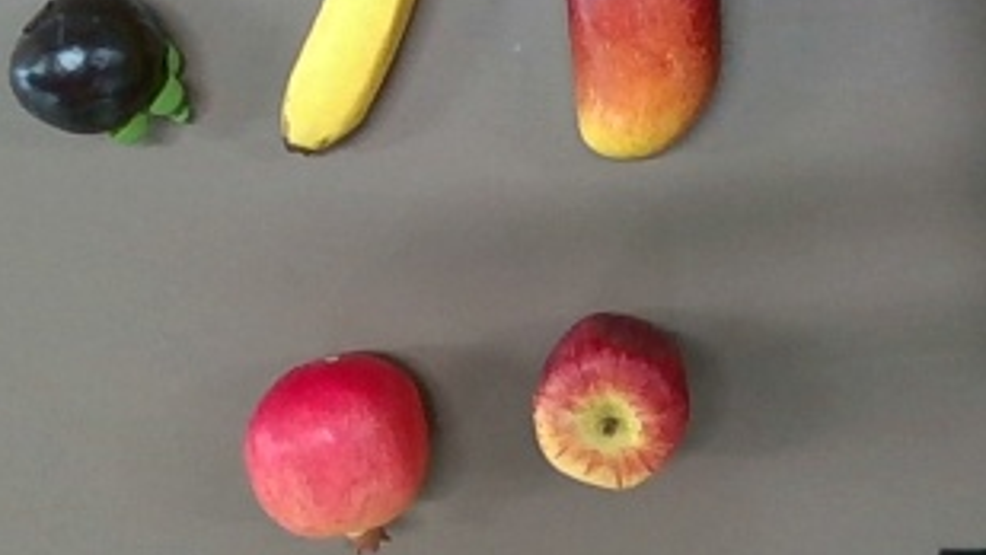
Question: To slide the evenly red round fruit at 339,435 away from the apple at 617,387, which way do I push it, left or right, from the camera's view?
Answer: Left

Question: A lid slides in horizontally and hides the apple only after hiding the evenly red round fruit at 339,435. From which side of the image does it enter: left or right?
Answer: Left

